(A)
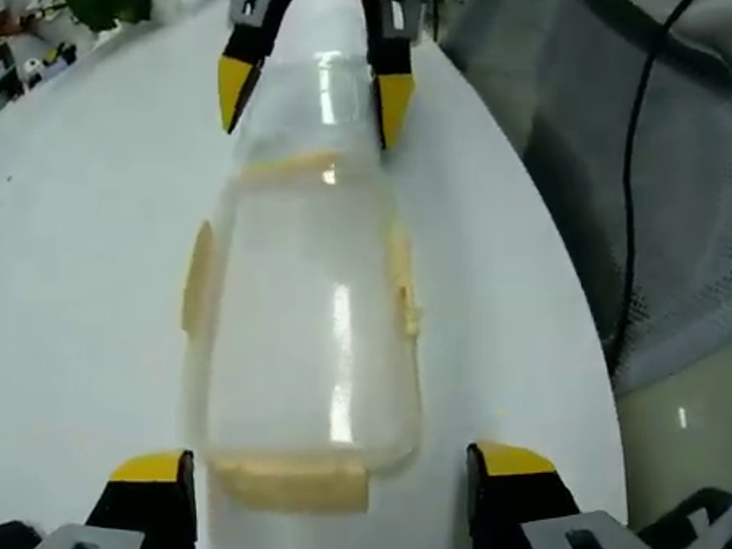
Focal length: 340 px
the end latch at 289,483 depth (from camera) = 124mm
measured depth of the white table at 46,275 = 184mm
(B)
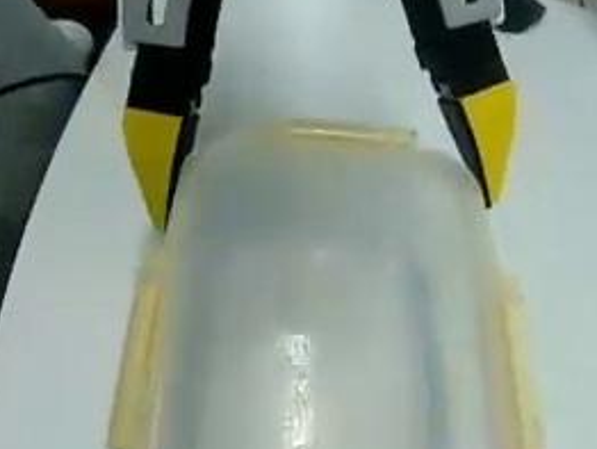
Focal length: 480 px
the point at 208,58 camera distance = 161mm
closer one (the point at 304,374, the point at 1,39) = The point at 304,374
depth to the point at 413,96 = 316mm
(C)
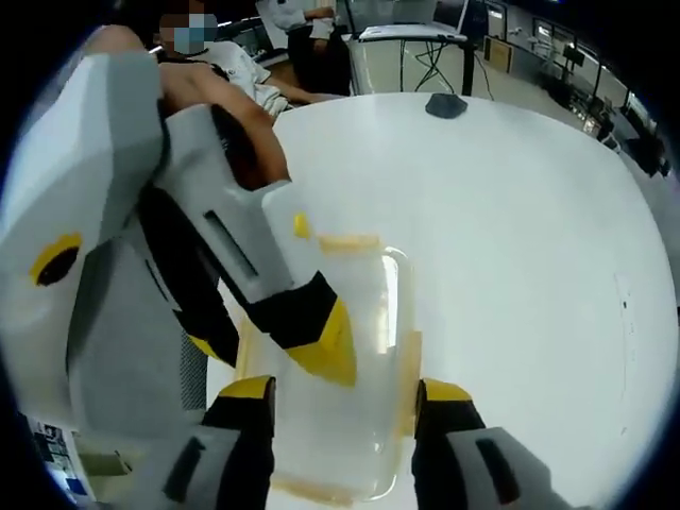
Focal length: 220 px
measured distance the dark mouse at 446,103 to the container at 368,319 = 391mm
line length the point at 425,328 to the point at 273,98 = 831mm
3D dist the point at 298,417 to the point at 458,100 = 532mm
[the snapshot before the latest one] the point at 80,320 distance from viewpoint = 204mm
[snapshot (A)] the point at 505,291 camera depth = 181mm
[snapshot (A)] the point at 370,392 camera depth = 151mm
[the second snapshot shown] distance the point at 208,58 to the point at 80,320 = 131mm
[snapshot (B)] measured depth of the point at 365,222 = 200mm
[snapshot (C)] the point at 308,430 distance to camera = 167mm
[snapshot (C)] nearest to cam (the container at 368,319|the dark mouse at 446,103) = The container
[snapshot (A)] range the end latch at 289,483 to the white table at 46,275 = 244mm
